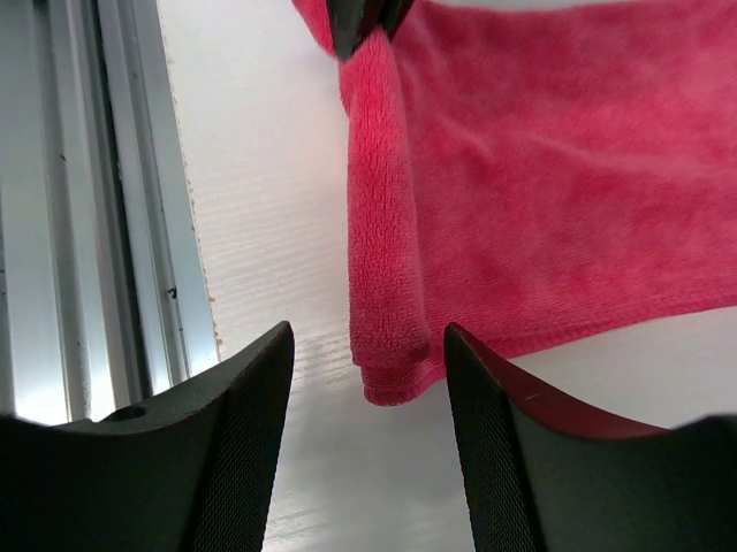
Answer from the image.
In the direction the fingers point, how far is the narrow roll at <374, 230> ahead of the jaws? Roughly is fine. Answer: About 0.02 meters along the axis.
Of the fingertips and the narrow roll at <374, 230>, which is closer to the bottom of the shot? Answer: The fingertips are nearer the bottom of the shot than the narrow roll at <374, 230>.
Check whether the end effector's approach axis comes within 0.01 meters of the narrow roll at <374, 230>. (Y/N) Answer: N
